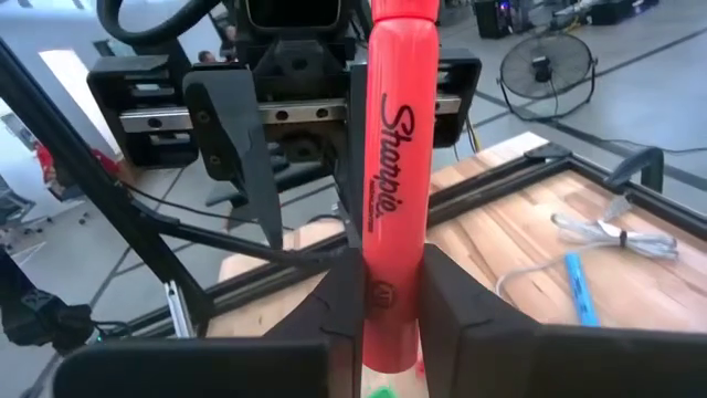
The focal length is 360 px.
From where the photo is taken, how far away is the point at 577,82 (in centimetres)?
238.1

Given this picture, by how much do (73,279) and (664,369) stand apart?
4.23 meters

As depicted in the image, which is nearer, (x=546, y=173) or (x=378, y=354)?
(x=378, y=354)

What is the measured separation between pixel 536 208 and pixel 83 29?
18.757 ft

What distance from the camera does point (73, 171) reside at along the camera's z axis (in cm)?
50.3

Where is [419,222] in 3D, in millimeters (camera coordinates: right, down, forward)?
(18, 5, 92)

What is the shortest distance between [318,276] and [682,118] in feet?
8.32

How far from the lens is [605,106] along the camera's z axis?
2472 mm

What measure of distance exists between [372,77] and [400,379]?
1.435 ft

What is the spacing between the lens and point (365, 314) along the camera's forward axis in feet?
0.32

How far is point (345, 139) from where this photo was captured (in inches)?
7.71

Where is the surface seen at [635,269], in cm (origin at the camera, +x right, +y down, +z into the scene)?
(36.0, 8.5, 44.5)

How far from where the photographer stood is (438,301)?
2.91 inches

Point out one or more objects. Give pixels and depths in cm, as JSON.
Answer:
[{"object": "red marker", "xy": [394, 166], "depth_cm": 8.7}]

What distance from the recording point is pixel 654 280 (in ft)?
1.39

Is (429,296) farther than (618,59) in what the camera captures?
No

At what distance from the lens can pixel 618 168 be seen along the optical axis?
557 mm

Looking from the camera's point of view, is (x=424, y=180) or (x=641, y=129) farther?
(x=641, y=129)
